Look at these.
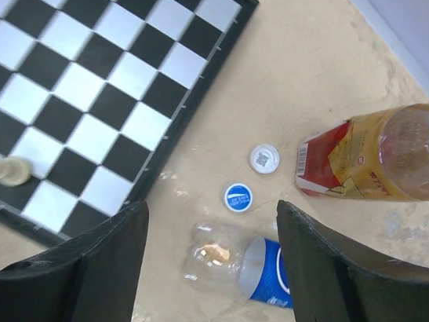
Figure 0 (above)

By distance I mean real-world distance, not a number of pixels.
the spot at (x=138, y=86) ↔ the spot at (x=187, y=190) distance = 4.5 inches
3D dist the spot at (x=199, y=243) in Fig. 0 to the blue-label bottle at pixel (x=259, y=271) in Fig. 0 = 2.9 inches
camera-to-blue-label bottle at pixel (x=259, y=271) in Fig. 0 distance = 10.4 inches
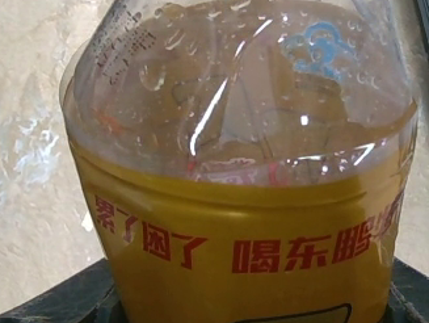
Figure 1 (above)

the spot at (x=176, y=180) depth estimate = 2.6 inches
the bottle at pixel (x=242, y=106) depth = 2.6 inches
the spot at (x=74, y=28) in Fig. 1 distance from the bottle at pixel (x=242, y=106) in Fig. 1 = 9.9 inches
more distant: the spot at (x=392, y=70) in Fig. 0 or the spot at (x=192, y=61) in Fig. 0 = The spot at (x=392, y=70) in Fig. 0
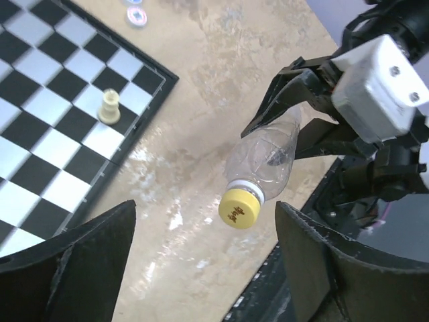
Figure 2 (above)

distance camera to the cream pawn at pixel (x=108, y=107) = 11.3 inches
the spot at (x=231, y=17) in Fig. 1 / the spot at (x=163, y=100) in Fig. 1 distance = 0.6 inches
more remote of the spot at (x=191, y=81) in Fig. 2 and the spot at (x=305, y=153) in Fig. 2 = The spot at (x=191, y=81) in Fig. 2
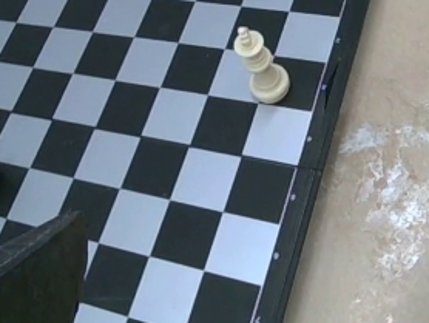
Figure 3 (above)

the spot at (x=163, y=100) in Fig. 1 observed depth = 2.7 inches
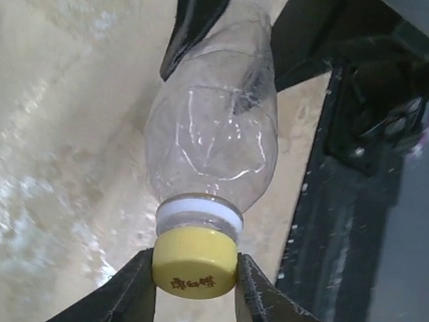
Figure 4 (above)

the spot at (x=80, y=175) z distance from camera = 11.4 inches
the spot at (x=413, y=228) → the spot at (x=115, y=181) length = 13.2 inches
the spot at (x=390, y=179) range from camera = 17.1 inches
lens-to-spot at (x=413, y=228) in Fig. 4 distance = 17.1 inches
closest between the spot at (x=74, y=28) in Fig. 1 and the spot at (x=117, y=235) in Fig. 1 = The spot at (x=117, y=235) in Fig. 1
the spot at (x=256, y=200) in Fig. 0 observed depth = 12.9 inches
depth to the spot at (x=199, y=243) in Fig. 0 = 12.3 inches
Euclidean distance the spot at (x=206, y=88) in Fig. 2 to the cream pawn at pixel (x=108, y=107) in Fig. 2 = 7.1 inches
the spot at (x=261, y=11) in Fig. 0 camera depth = 13.7 inches
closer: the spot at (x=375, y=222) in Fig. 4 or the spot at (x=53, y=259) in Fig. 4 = The spot at (x=53, y=259) in Fig. 4
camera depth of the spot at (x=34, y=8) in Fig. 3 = 18.8 inches
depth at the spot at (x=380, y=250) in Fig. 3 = 13.3 inches
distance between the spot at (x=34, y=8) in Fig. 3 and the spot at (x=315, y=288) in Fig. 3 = 11.9 inches
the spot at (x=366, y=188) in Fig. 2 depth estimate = 17.5 inches
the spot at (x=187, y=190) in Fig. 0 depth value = 12.4 inches
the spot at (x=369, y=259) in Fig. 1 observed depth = 2.9 inches
